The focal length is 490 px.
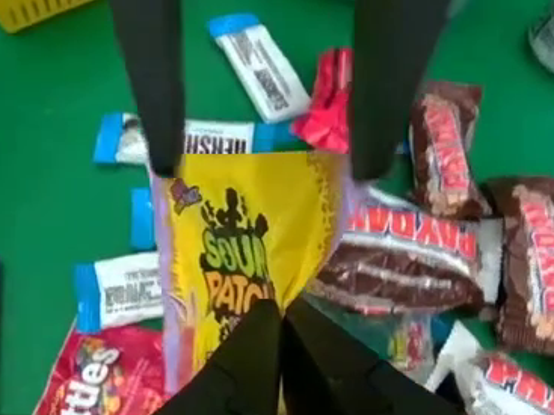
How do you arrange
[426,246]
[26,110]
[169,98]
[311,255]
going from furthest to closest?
[26,110] > [426,246] > [311,255] > [169,98]

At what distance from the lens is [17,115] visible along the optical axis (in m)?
0.260

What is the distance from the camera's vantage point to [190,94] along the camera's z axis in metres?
0.287

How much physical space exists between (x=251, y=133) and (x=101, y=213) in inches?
3.57

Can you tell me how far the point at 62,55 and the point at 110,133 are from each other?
2.85 inches

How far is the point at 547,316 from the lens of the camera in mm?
230

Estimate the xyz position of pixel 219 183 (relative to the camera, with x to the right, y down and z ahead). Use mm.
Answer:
(-14, -6, 117)

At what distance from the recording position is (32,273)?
21.8cm

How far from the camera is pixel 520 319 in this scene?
234 millimetres

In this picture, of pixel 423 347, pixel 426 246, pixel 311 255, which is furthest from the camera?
pixel 426 246

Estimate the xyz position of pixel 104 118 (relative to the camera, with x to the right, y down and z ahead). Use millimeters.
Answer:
(-96, -50, 264)

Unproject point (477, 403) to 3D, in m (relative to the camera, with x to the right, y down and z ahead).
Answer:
(0.080, 0.080, 0.204)

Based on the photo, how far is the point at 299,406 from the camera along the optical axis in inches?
3.22

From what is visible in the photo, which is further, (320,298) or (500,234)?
(500,234)

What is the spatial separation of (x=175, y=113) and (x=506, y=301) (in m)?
0.209

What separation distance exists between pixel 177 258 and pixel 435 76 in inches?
9.76

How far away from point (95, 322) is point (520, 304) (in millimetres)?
191

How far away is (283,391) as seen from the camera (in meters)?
0.090

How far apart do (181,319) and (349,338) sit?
0.065m

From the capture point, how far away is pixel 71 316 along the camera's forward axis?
0.212 meters

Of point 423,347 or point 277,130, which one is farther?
point 277,130

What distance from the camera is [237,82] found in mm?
296
